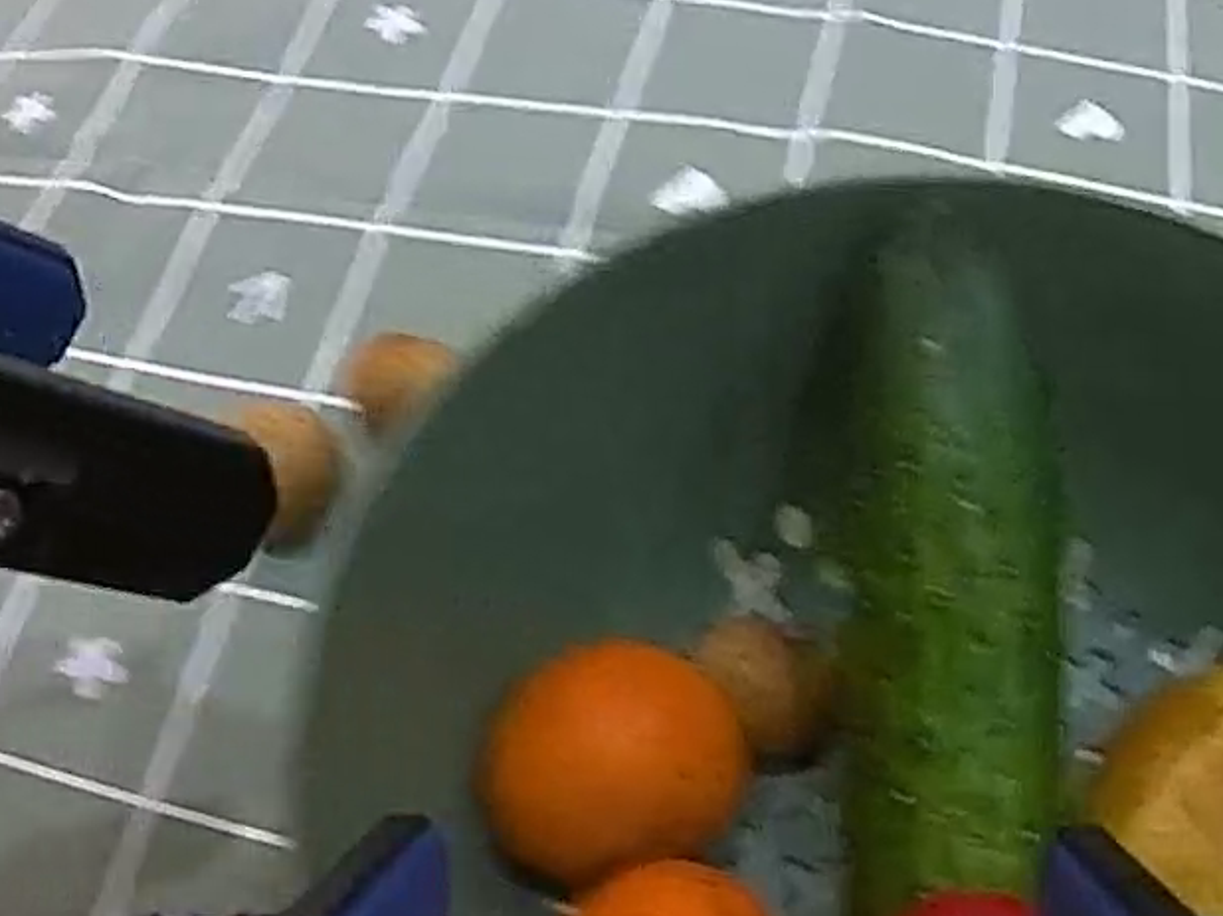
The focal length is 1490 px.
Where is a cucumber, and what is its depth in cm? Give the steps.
Position in the image: (948, 535)
Edge pixels: (851, 583), (1061, 583)
Size in the image = 1061 - 851 = 210 px
Real size ≈ 3.3 cm
Distance from the camera = focal length × real size / size in the image = 1490 × 3.3 / 210 = 23.4 cm
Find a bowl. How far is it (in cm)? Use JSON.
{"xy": [630, 463], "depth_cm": 26.2}
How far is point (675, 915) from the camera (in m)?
0.224
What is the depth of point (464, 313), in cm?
33.5
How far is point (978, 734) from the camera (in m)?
0.225
